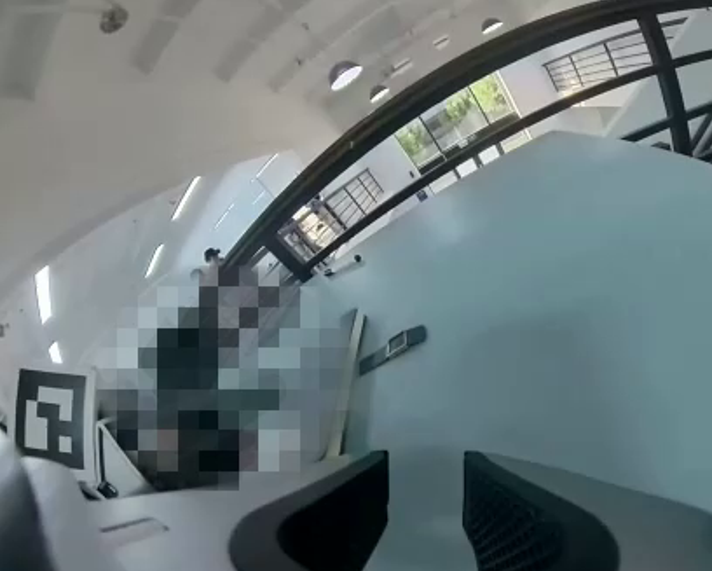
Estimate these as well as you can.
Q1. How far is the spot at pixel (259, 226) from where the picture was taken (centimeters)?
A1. 91.5 centimeters.

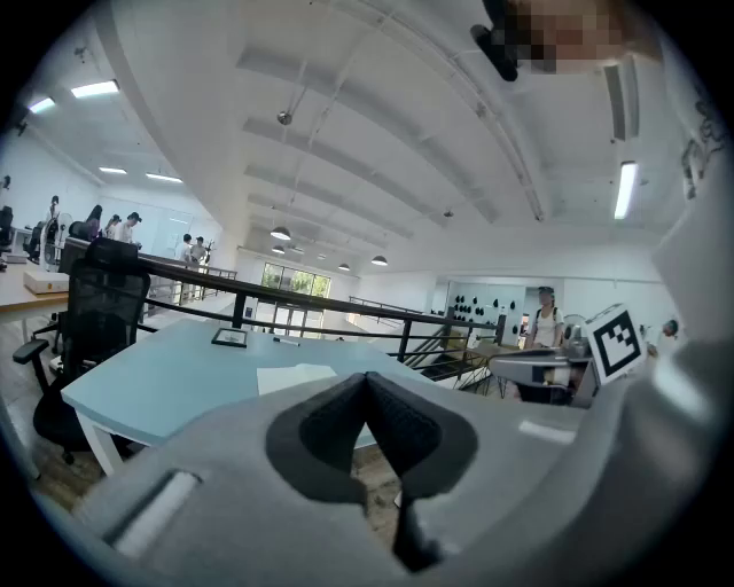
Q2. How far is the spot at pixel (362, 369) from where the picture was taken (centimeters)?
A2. 74.1 centimeters.

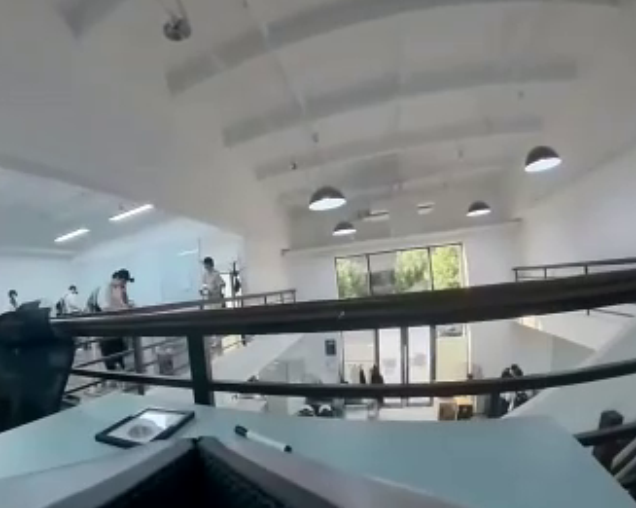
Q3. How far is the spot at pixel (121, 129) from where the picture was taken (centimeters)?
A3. 242.3 centimeters.

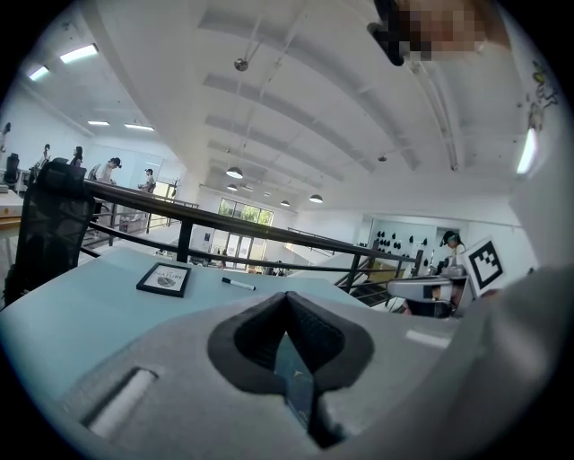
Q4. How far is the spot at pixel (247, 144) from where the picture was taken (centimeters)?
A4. 412.7 centimeters.

